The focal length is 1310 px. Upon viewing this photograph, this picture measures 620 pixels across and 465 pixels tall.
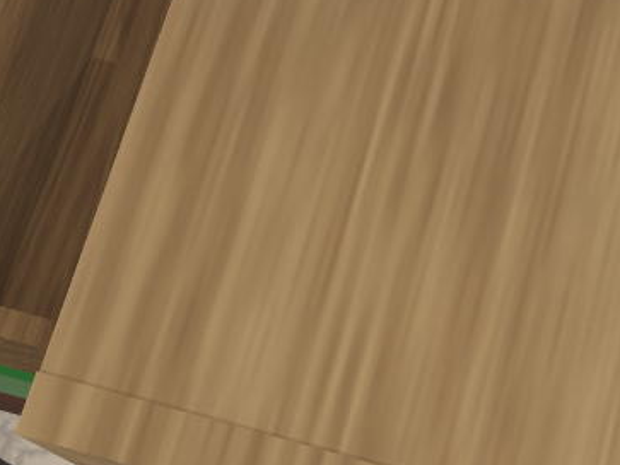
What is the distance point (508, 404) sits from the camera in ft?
1.086

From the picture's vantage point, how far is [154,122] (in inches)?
13.82

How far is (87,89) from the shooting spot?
0.472 metres

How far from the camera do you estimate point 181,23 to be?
358 millimetres

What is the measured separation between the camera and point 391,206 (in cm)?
34.5
